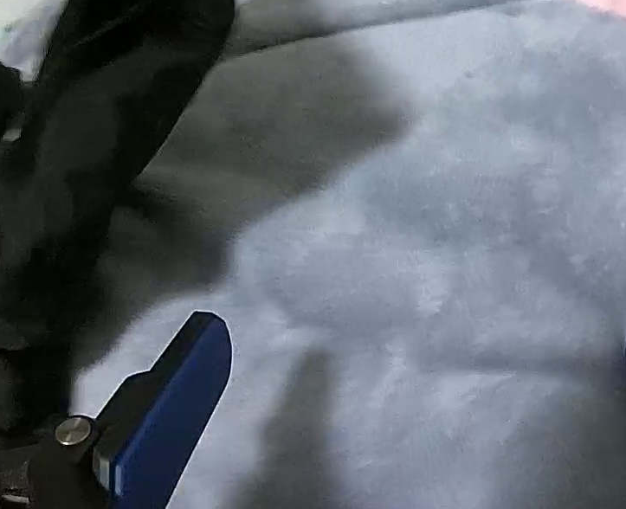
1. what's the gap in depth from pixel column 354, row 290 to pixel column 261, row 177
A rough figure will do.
I'd say 43 millimeters.
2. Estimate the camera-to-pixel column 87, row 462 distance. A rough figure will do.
Looks like 76 millimeters.
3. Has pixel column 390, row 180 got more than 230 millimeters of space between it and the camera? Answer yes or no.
no
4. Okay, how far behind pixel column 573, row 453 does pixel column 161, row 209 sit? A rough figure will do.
Pixel column 161, row 209 is farther by 117 millimeters.
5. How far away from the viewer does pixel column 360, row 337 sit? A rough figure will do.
I'd estimate 132 millimeters.
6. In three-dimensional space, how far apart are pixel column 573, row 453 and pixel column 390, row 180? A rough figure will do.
I'd say 92 millimeters.
